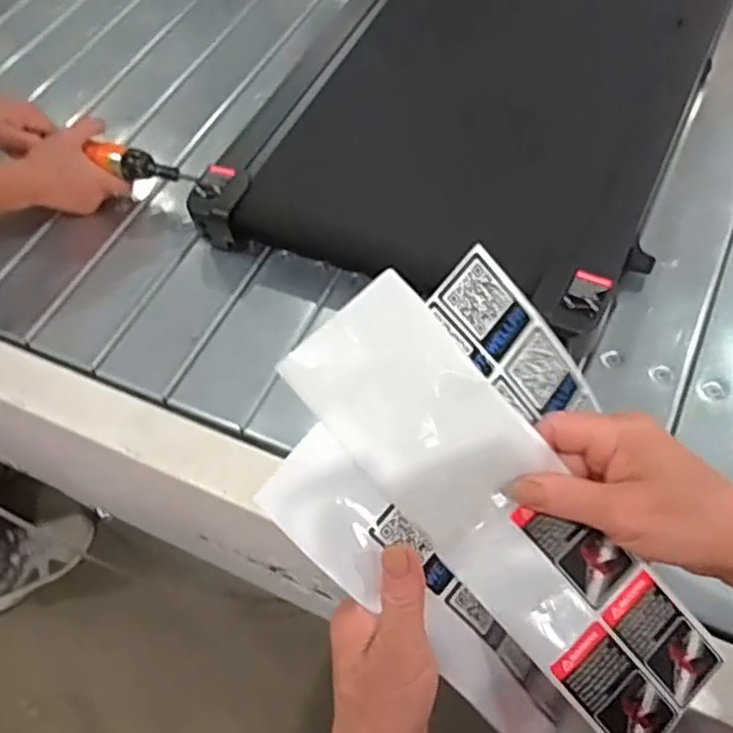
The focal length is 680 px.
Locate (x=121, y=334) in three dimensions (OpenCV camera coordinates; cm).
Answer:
(-29.0, -3.3, 81.6)

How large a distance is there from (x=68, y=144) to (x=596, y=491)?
0.802 m

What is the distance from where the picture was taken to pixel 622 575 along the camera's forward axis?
0.337 meters

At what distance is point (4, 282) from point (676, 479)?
33.86 inches

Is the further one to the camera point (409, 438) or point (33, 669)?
point (33, 669)

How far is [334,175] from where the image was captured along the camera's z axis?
2.641 feet

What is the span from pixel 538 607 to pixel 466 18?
1006 mm

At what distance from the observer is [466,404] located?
1.089 feet

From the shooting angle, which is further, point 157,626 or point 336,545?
point 157,626

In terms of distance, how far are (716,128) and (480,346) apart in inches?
31.21

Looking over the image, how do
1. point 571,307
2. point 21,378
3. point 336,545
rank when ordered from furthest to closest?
1. point 21,378
2. point 571,307
3. point 336,545

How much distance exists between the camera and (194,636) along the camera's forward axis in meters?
1.393

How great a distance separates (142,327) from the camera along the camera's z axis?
819 millimetres

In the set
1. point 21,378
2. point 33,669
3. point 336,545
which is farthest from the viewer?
point 33,669

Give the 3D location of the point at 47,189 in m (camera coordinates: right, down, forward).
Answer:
(-0.393, -0.213, 0.861)

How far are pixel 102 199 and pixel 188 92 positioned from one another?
307mm

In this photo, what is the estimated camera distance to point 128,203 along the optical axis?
933 mm

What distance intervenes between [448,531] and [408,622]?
4.8 centimetres

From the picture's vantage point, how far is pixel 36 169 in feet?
2.782

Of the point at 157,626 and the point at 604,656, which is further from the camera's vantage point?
the point at 157,626

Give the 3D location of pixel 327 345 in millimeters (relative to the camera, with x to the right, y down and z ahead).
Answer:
(-18, -8, 330)

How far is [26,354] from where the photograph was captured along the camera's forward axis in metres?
0.807

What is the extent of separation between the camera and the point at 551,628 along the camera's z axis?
0.327m
